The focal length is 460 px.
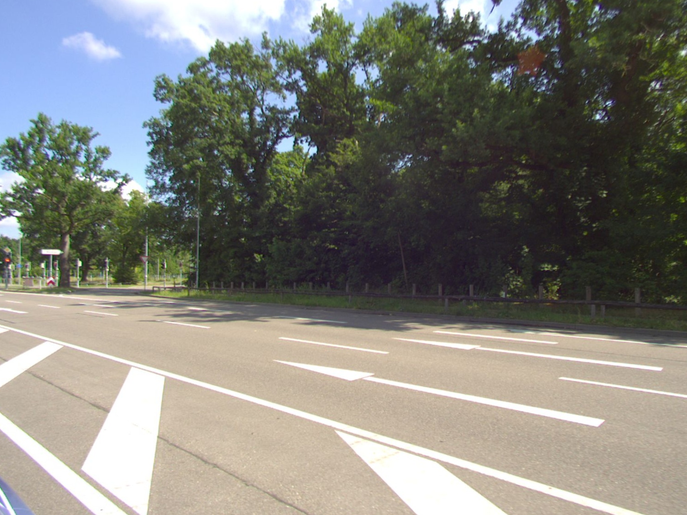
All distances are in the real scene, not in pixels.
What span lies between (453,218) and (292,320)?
12.2m

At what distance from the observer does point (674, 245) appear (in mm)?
15890

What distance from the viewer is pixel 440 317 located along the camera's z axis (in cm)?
1552

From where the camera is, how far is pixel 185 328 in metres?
12.6

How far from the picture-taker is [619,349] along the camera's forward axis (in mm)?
8278

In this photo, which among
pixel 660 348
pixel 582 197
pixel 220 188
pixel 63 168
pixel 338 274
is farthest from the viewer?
pixel 63 168

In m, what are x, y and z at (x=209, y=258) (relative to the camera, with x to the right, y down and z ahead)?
(-12.95, 0.07, 45.08)

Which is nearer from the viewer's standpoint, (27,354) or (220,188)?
(27,354)

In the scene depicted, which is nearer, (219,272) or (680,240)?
(680,240)

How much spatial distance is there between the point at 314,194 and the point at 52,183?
93.0 feet

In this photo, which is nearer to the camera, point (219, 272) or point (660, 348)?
point (660, 348)

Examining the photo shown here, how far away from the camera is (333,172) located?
30657 millimetres

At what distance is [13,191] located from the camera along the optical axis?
4289cm

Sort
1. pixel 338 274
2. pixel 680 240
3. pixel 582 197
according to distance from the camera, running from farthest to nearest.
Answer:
1. pixel 338 274
2. pixel 582 197
3. pixel 680 240

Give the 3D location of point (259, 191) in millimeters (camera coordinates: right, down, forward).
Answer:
(-7154, -5518, 39683)

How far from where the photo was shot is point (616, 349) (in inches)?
329

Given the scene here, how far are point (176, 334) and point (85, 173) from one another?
159ft

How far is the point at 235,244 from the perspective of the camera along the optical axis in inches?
1465

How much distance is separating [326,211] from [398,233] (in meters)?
8.94

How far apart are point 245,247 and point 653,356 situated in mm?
33334

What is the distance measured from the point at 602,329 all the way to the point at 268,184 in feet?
90.9

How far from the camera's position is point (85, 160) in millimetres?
51910

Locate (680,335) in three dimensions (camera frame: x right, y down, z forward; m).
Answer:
(8.20, 1.84, 10.81)
